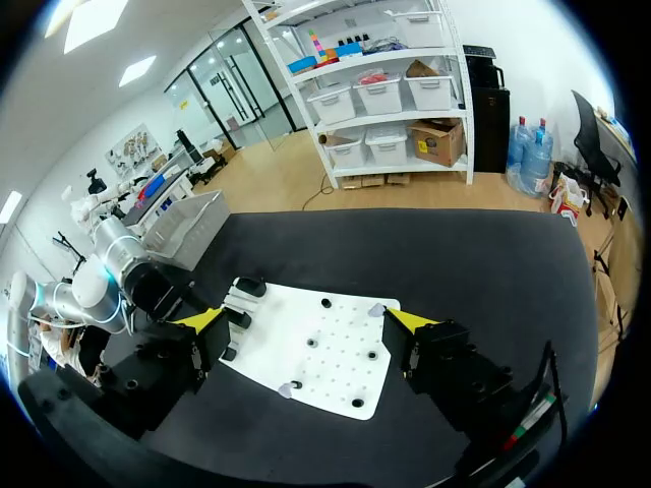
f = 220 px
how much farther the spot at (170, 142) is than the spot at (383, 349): 3.43 m
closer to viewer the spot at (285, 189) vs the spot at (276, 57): the spot at (276, 57)
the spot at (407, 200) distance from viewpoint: 1.43 m
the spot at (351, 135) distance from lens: 1.54 m
